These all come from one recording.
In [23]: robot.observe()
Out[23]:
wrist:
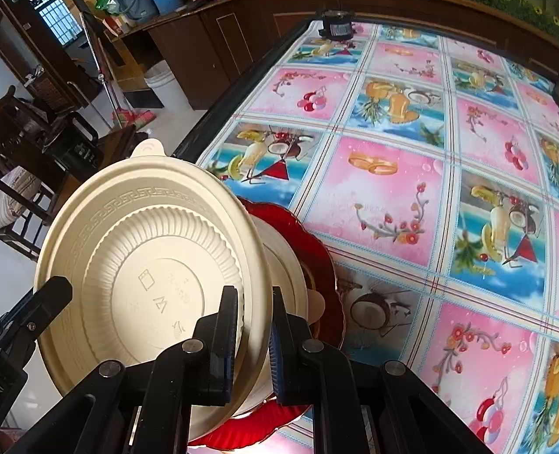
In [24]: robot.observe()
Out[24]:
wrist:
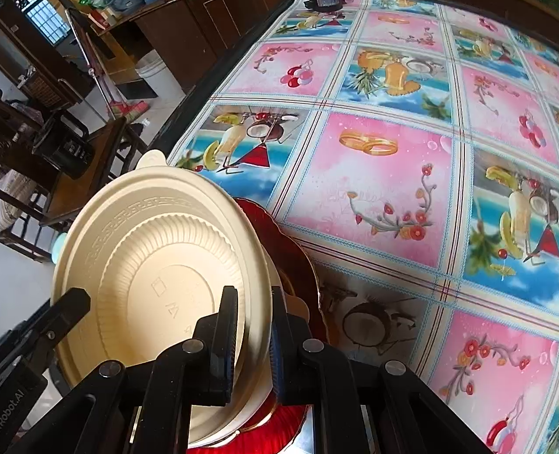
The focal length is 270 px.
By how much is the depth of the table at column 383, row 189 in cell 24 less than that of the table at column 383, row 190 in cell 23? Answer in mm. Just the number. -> 50
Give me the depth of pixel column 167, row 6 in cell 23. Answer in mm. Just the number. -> 1034
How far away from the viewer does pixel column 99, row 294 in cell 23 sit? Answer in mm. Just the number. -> 143
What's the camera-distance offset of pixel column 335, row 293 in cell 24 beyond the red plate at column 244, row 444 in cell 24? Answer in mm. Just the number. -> 63
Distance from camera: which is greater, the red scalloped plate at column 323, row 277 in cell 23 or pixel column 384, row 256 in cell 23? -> pixel column 384, row 256 in cell 23
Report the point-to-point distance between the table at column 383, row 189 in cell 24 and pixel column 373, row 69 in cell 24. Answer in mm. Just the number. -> 171
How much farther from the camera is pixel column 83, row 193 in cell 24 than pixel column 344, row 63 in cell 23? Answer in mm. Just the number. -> 365
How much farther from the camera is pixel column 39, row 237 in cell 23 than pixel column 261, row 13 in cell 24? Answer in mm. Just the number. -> 399
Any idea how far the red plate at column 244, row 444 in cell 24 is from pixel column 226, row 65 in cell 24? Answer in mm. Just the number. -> 434
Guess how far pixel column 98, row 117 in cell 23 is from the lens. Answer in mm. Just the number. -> 2170
